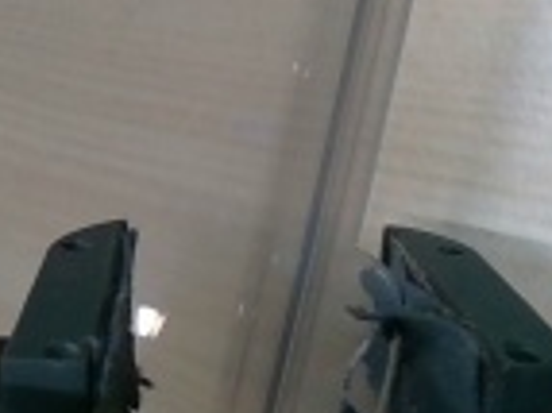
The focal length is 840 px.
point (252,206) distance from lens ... 129 mm.
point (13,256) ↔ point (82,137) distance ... 25 mm.
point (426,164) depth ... 118 mm.
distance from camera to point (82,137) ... 148 mm.
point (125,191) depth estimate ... 141 mm.
